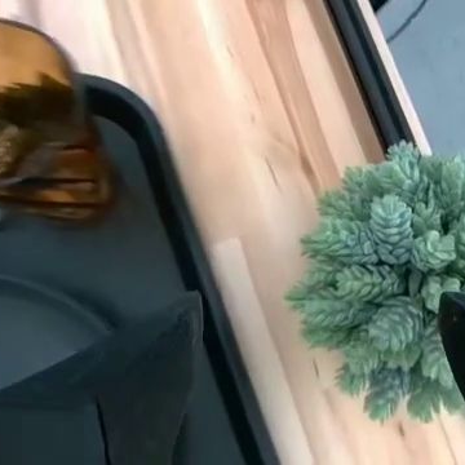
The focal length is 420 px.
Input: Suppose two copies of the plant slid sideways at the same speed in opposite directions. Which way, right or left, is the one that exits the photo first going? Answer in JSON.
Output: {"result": "right"}
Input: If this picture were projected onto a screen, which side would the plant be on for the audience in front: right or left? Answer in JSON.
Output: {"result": "right"}
